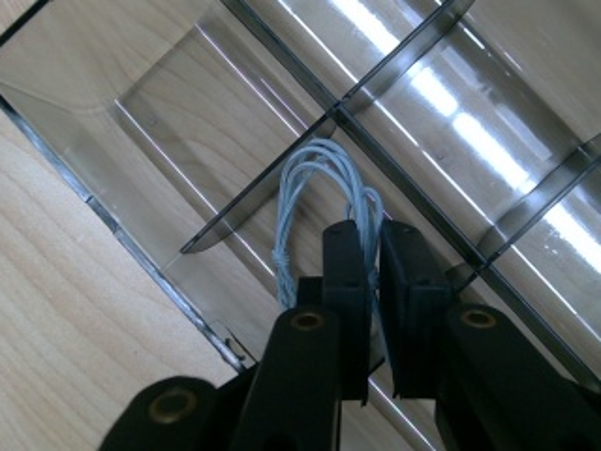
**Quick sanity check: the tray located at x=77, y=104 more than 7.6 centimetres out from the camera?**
yes

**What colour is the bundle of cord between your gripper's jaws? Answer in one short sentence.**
The cord is light blue-grey.

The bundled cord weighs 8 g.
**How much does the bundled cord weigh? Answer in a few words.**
8 g

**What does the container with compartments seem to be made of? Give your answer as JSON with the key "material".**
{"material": "clear plastic"}

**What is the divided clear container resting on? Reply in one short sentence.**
It is resting on a surface with a light wood grain.

